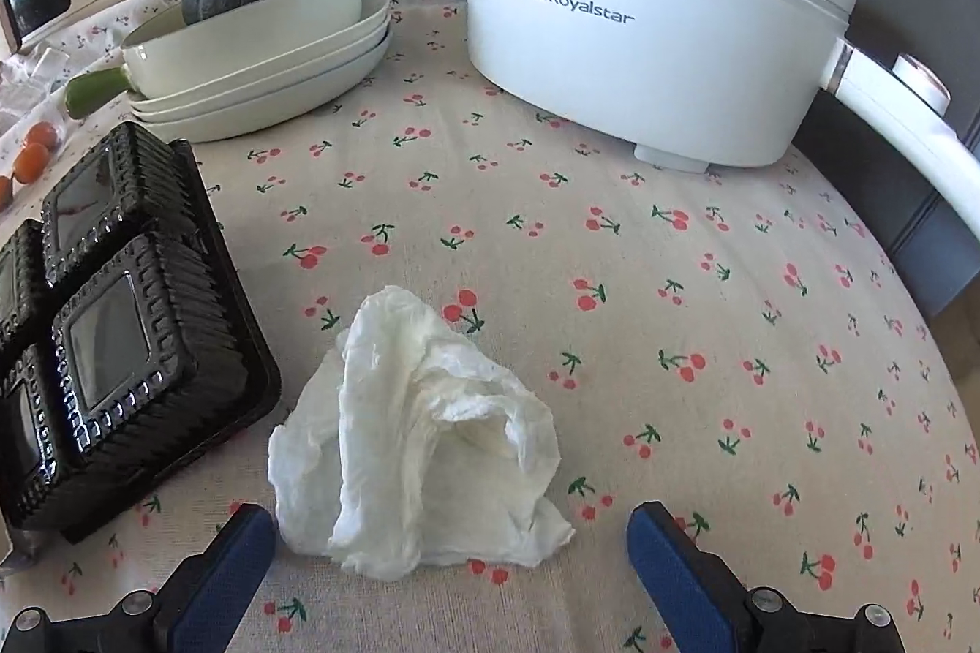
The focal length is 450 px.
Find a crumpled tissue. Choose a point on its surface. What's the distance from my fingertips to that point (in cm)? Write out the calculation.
Where the fingertips would meet: pixel (456, 506), depth ≈ 12.9 cm
Crumpled tissue: pixel (421, 431), depth ≈ 10.2 cm
Ahead = object depth − fingertip depth = 10.2 − 12.9 = -2.7 cm
Right of the fingertips ≈ -0.8 cm
Down from the fingertips ≈ -2.5 cm
Straight-line distance = √(ahead² + right² + down²) = √((-2.7)² + (-0.8)² + (-2.5)²) = 3.8 cm
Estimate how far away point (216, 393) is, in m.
0.098
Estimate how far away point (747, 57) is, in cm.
12.1
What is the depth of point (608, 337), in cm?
14.1
